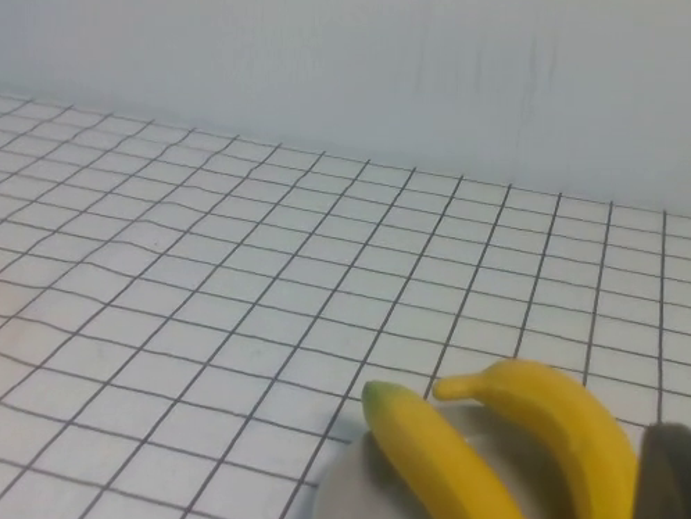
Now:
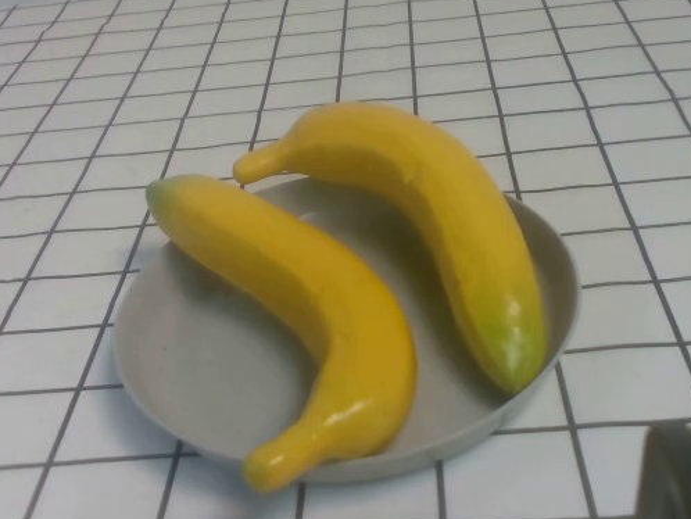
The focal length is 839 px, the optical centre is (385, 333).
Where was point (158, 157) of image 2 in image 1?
[368, 334]
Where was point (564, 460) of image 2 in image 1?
out of view
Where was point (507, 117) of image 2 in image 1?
[665, 392]
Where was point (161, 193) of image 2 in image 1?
[375, 396]
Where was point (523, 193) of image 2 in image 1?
hidden
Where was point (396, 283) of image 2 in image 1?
out of view
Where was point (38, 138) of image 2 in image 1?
[278, 284]
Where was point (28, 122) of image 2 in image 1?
[273, 266]
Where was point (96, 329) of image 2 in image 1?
[294, 483]
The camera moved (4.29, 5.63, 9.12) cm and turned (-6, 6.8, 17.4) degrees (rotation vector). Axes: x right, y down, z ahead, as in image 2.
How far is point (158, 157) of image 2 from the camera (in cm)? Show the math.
Same point in image 1: (368, 334)
Lens distortion: small
Corrected for the turn = (368, 334) rotated by (6, -6.8, -17.4) degrees = (256, 267)
Shift in y = 267 - 157 = 110 px
Pixels from centre = 267 - 333 = -66 px
Depth = (focal length * move down - pixels from centre * move ahead) / shift = (839 * 5.63 - (-66) * 9.12) / 110 = (4723.57 - (-601.92)) / 110 = 5325.49 / 110 = 48.4 cm
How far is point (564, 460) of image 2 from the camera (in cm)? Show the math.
Same point in image 1: out of view, so can't triangulate
Depth: about 29.2 cm
